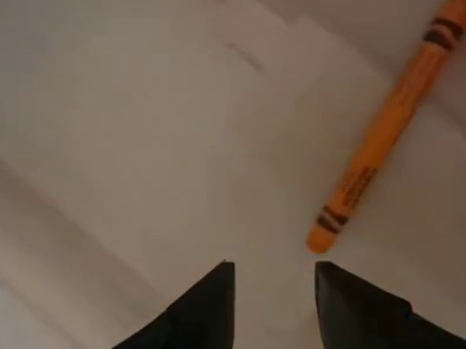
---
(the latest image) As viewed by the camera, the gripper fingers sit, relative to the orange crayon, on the left.
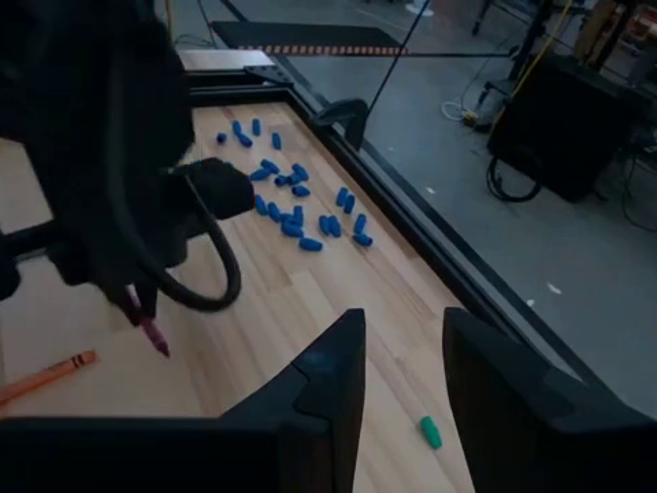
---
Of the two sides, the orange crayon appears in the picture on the left.
